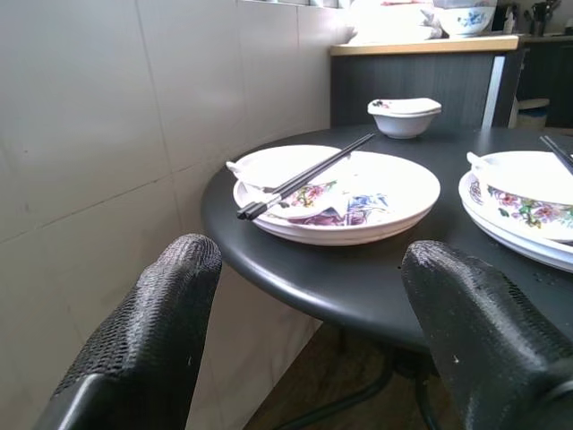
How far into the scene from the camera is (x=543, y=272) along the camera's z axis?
288mm

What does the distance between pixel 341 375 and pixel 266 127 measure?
2.337ft

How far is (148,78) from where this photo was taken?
47.1cm

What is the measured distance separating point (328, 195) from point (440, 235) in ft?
0.378

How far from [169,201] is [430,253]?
1.640 feet

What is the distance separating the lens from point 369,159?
1.534ft

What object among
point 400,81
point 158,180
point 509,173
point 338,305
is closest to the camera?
point 338,305

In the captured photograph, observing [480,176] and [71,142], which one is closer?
[480,176]

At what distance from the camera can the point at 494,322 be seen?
0.065m

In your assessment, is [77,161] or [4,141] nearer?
[4,141]

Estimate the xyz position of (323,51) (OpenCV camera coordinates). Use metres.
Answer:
(0.081, -0.391, 0.858)

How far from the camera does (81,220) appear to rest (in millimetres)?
432

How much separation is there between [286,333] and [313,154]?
0.662m

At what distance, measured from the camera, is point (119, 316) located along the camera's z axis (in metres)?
0.066

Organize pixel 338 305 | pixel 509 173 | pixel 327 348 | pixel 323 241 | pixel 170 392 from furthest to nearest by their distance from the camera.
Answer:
pixel 327 348, pixel 509 173, pixel 323 241, pixel 338 305, pixel 170 392

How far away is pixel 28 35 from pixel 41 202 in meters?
0.166

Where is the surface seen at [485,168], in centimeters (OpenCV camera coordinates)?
(19.0, -4.6, 35.0)

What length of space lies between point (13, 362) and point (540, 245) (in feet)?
1.740

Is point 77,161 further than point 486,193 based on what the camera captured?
Yes

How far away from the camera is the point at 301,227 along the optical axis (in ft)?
1.024

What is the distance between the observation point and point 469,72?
764 mm

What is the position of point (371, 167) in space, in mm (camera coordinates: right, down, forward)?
(103, -62, 461)

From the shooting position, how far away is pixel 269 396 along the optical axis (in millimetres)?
968
